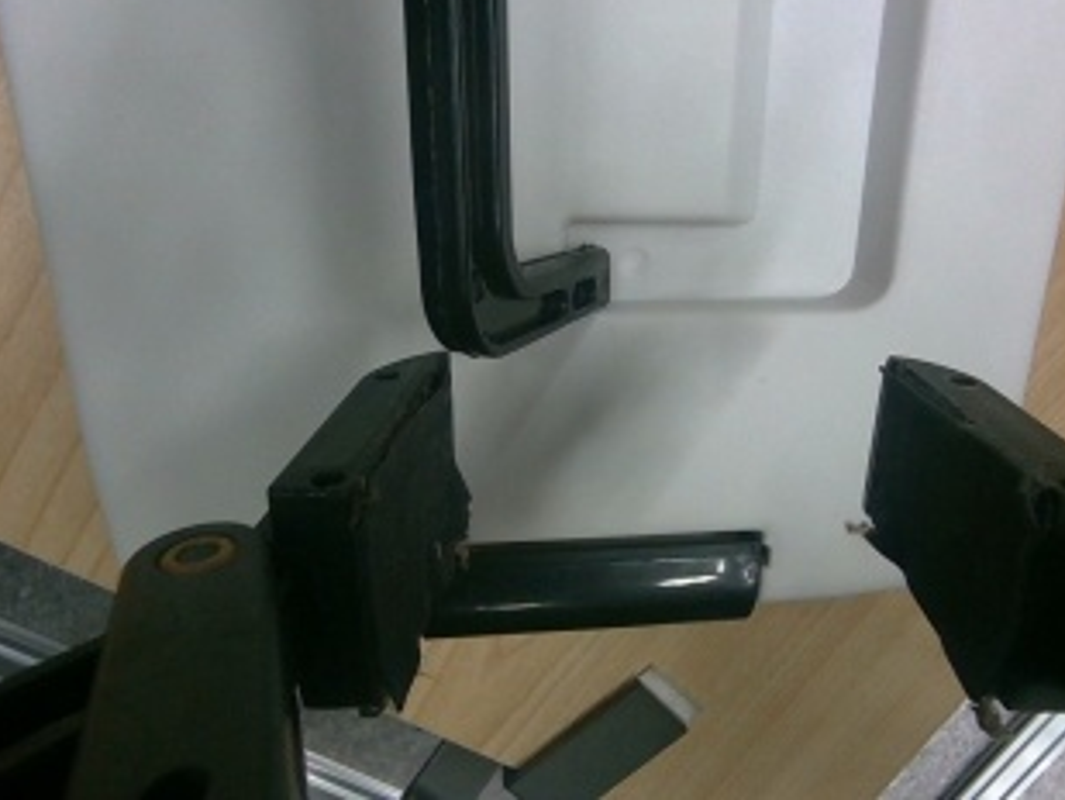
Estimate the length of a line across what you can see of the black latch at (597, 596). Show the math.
True span ~ 1.7 cm
Endpoints: (595, 540), (599, 627)
Span in pixels = sqrt((599 - 595)**2 + (627 - 540)**2) = 87 px
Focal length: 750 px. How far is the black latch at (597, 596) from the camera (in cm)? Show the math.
Depth = focal length * true span / span in pixels = 750 * 1.7 / 87 = 14.7 cm
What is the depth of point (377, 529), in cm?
7.3
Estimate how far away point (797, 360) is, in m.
0.137
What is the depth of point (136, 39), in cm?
11.0
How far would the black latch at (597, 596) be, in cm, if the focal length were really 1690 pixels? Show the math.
Depth = focal length * true span / span in pixels = 1690 * 1.7 / 87 = 33.0 cm
